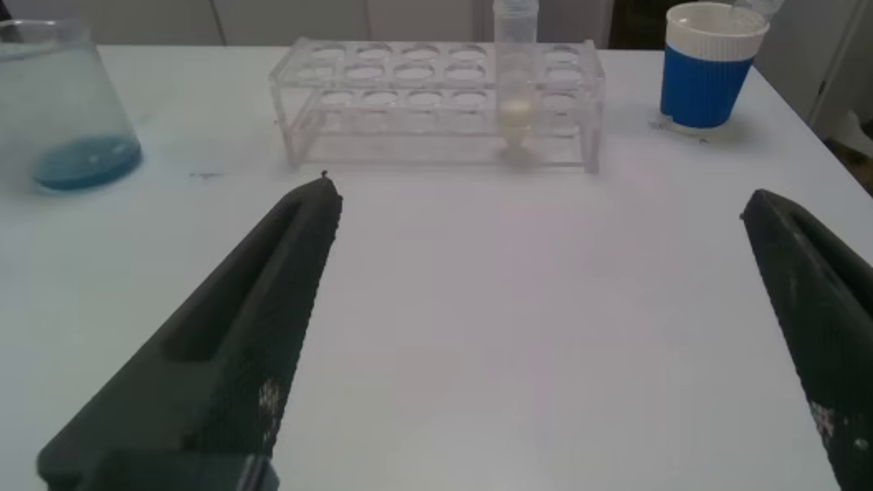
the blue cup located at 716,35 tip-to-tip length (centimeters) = 10.3
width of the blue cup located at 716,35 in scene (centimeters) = 6.3
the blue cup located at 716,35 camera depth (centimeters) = 39.4
